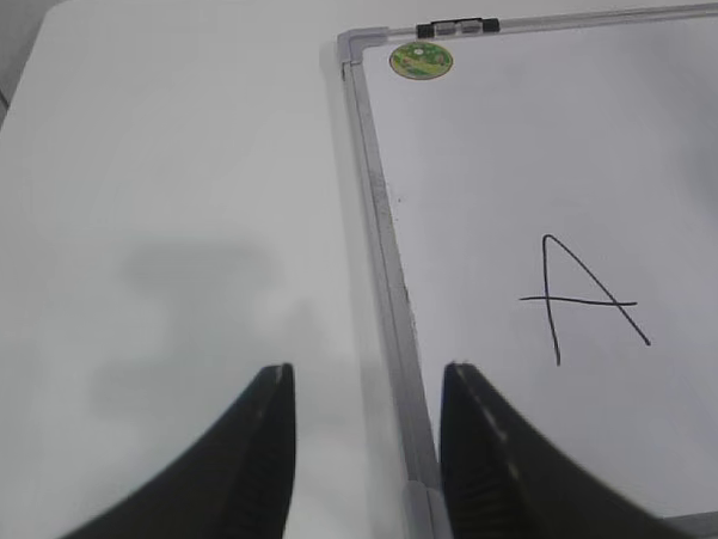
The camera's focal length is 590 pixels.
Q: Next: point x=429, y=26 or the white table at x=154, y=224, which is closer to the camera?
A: The white table at x=154, y=224 is closer to the camera.
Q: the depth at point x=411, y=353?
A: 34.6 centimetres, roughly.
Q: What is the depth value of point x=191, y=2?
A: 57.2 centimetres.
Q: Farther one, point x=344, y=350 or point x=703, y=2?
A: Point x=703, y=2 sits farther back.
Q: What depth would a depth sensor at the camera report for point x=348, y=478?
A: Looks like 30.8 centimetres.
